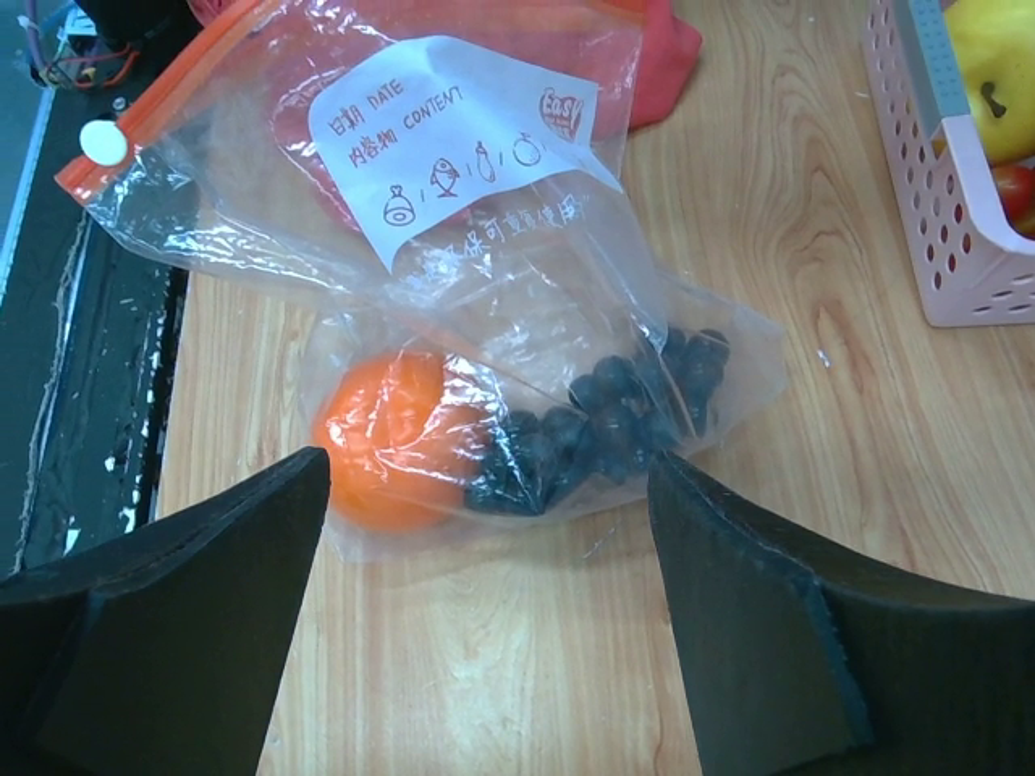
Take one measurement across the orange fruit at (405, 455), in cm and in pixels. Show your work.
Physical size ≈ 7.8 cm
Endpoints: (380, 356), (424, 527)
Size in pixels = √((424 − 380)² + (527 − 356)²) = 177 px
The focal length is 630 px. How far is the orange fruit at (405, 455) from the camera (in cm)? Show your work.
Depth = focal length × physical size / size in pixels = 630 × 7.8 / 177 = 27.8 cm
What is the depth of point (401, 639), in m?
0.293
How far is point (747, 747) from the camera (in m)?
0.088
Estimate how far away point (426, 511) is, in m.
0.274
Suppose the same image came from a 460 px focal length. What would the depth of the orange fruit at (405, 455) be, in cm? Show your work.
Depth = focal length × physical size / size in pixels = 460 × 7.8 / 177 = 20.3 cm
